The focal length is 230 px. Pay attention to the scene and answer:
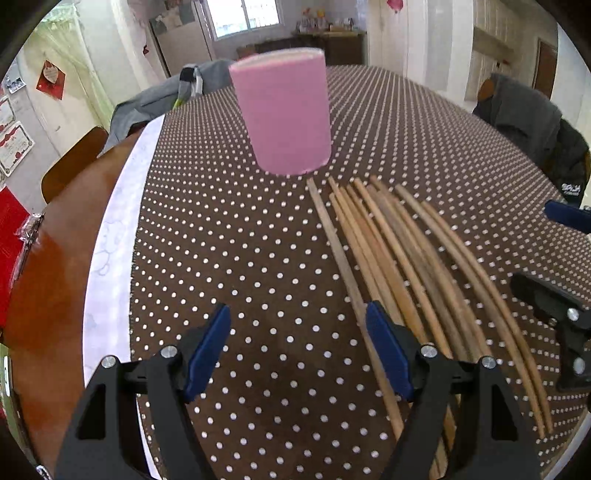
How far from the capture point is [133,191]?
25.5 cm

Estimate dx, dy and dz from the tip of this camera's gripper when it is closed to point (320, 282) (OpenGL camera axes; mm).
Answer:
(15, 11, -21)

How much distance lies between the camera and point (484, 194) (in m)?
0.177

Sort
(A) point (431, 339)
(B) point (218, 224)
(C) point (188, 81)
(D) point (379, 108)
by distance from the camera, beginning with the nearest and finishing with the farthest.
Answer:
1. (A) point (431, 339)
2. (B) point (218, 224)
3. (D) point (379, 108)
4. (C) point (188, 81)

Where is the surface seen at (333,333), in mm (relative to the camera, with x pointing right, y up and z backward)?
(22, -54, -133)

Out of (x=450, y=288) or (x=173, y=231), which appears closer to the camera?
(x=450, y=288)

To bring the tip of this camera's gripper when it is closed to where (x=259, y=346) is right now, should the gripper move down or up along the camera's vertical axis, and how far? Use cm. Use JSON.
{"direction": "down", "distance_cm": 2.8}

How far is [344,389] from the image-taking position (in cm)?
11.1

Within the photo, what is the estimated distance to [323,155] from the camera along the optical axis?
0.700 feet

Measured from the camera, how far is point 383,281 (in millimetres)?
143

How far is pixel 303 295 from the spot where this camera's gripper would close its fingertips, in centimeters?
1.8

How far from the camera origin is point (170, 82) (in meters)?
0.486

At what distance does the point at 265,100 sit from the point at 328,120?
0.230 feet

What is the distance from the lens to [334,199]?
0.626ft

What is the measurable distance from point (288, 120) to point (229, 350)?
0.597 feet

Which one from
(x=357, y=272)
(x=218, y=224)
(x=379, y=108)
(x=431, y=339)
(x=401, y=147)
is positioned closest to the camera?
(x=431, y=339)

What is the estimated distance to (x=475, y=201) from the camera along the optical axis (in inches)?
6.80

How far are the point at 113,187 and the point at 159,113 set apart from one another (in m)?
0.415

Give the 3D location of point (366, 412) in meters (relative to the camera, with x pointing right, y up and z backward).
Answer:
(0.040, -0.095, -0.101)

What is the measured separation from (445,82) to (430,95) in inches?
124.08

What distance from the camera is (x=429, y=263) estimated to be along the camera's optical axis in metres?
0.145

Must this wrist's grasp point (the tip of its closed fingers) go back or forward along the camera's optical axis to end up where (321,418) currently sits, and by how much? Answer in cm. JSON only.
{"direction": "back", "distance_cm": 2.8}

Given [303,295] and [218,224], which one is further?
[218,224]

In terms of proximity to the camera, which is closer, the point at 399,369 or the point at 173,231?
the point at 399,369

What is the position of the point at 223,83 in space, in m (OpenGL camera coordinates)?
(-0.222, 0.484, -0.519)

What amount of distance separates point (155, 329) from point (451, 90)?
3676 mm

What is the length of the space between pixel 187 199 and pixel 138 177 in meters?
0.150
